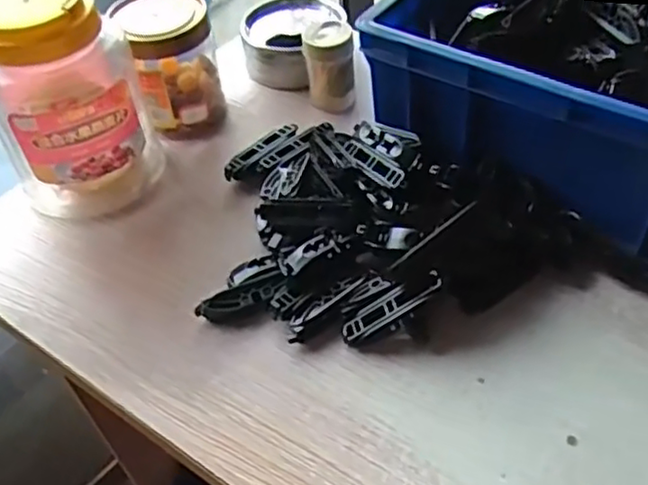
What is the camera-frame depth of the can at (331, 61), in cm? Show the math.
Edge pixels: (327, 20), (329, 113)
Physical size across the view ≈ 8.6 cm
Size in the image = √((329 − 327)² + (113 − 20)²) = 93 px
Focal length ≈ 670 px
Distance from the camera = focal length × physical size ÷ size in the image = 670 × 8.6 ÷ 93 = 62.0 cm
